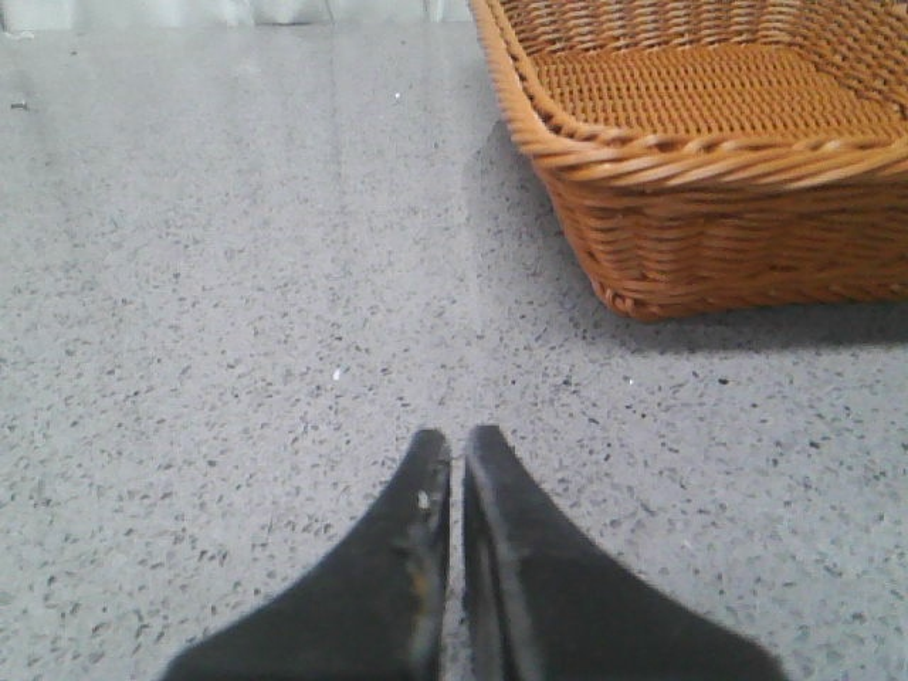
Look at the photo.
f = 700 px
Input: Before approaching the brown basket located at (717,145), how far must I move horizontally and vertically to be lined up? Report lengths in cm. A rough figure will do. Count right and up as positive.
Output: [+7, +5]
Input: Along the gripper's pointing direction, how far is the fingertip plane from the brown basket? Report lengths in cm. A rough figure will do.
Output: 8
